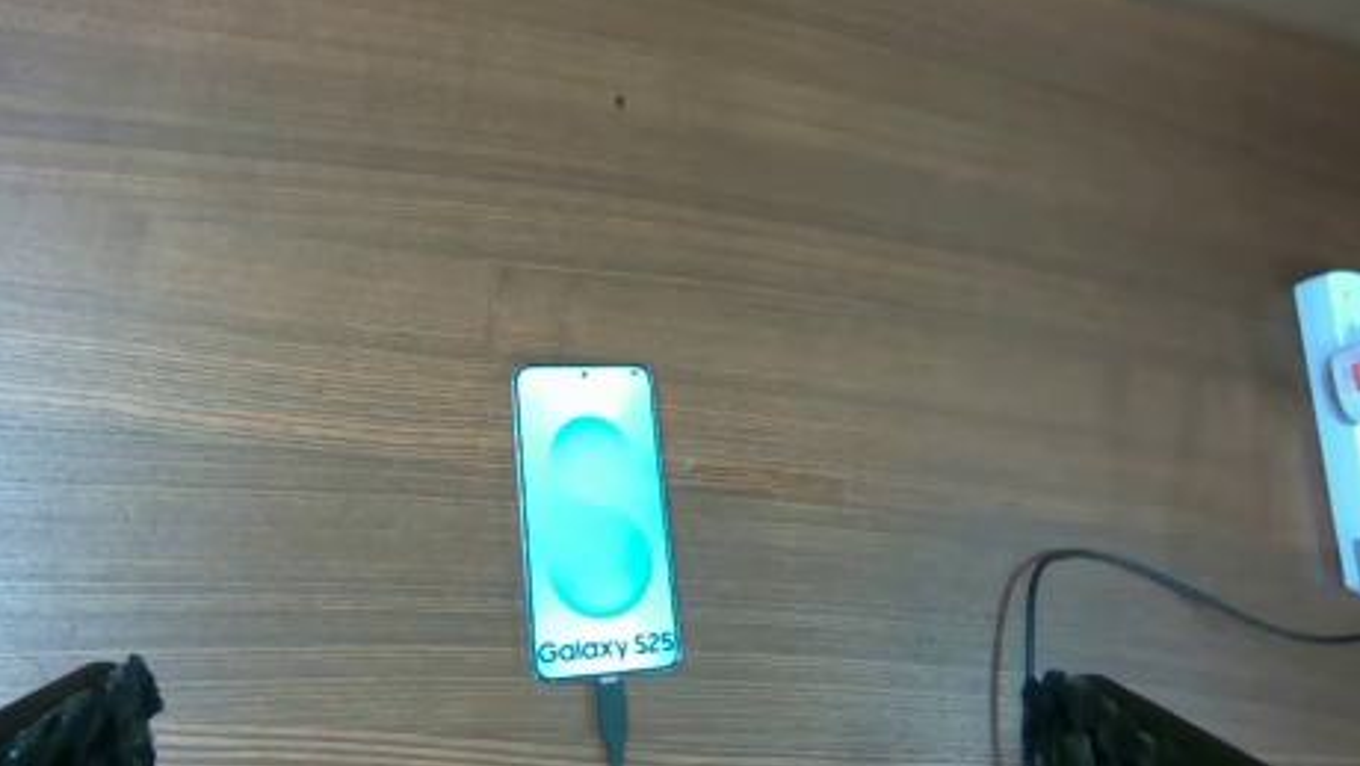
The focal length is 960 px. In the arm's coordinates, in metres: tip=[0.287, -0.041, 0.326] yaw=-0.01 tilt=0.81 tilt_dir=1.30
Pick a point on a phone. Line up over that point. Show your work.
Phone: pixel (595, 524)
Going straight down, the gripper lands at: (392, 695)
Offset right in the image ≈ 0.087 m
Offset up in the image ≈ 0.077 m
Image right, in the arm's axes = (cos(yaw), sin(yaw)) = (cos(-0.01), sin(-0.01)) = (1.000, -0.010)
Image up, in the arm's axes = (-sin(yaw), cos(yaw)) = (0.010, 1.000)
Move = offset right * image right + offset up * image up = 0.087 * (1.000, -0.010) + 0.077 * (0.010, 1.000) = (0.088, 0.076) m
Target = tip + move = (0.287, -0.041) + (0.088, 0.076) = (0.375, 0.035) m
Length of the move = sqrt(0.088^2 + 0.076^2) = 0.116 m
Lined up before moving (within 0.02 m)? 0.116 >= 0.02, so no
